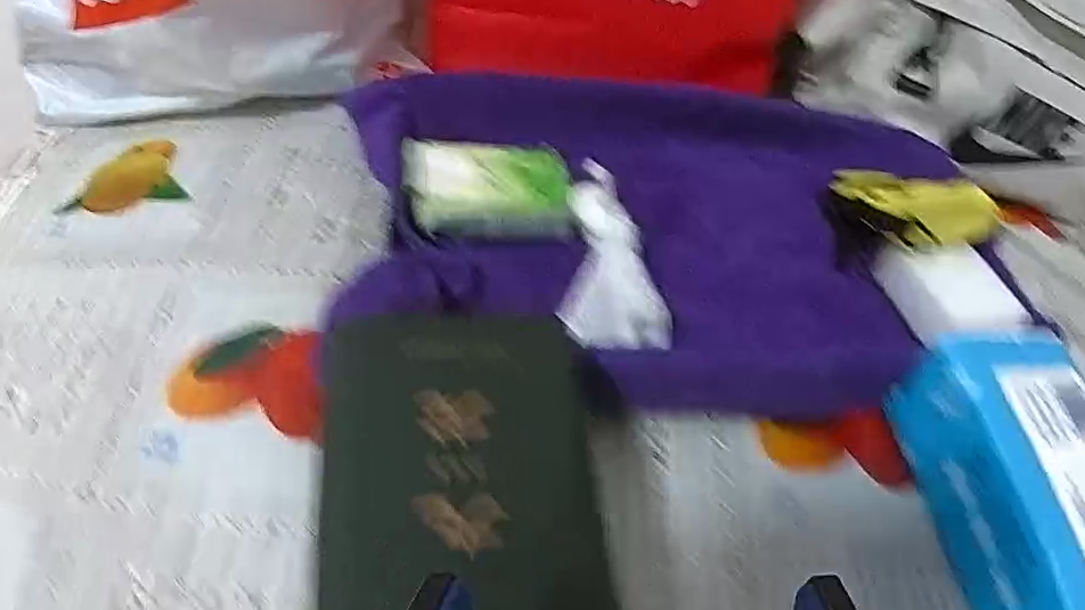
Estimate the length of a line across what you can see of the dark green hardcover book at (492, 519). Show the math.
Actual span ≈ 7.3 cm
Endpoints: (319, 538), (597, 509)
Apparent span = √((597 - 319)² + (538 - 509)²) = 280 px
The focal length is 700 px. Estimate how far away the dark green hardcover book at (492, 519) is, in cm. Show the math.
Depth = focal length · actual span / apparent span = 700 · 7.3 / 280 = 18.2 cm
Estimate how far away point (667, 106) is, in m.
0.388
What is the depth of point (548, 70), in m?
0.410
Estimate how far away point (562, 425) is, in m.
0.198
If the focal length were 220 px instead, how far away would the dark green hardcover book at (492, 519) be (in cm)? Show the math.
Depth = focal length · actual span / apparent span = 220 · 7.3 / 280 = 5.7 cm
